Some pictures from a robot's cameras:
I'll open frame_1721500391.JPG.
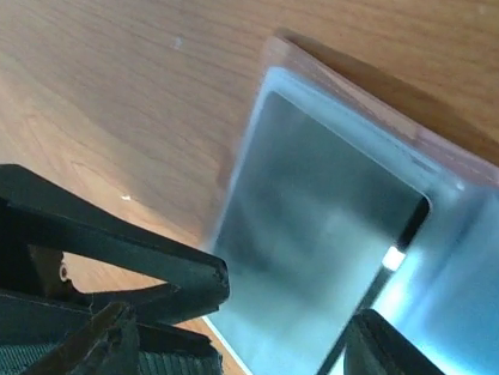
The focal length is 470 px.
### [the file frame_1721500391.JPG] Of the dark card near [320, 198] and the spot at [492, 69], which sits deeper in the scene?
dark card near [320, 198]

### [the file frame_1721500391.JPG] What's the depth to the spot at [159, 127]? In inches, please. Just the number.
7.8

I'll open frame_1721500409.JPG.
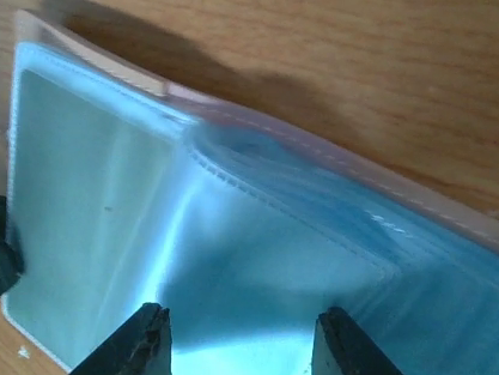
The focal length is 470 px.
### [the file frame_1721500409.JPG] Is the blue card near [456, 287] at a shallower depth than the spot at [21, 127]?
Yes

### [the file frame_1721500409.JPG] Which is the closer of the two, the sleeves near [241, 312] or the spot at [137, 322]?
spot at [137, 322]

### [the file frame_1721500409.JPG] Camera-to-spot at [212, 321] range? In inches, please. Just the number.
4.2

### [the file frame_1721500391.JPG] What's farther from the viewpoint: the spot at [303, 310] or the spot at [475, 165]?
spot at [303, 310]

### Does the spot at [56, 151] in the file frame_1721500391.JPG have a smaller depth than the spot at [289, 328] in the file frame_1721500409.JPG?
No

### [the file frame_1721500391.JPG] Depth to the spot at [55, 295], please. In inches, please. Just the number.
6.1

